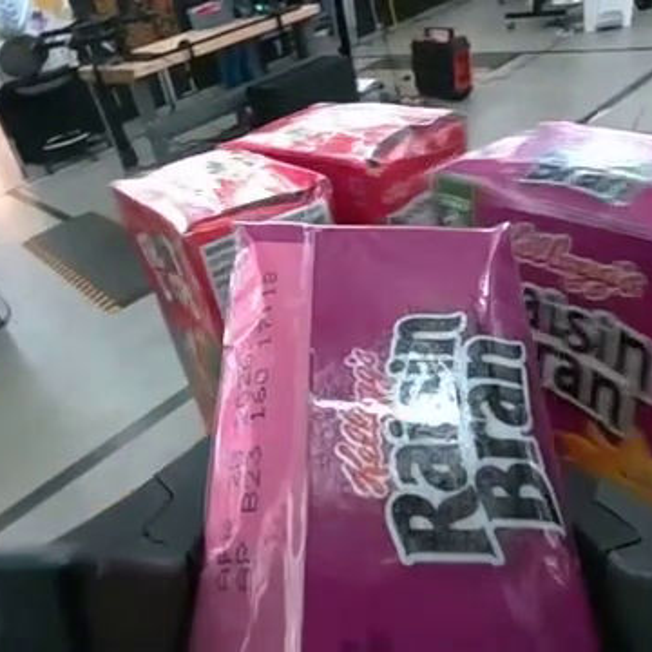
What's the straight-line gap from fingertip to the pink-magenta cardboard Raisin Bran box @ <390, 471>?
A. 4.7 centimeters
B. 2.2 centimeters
A
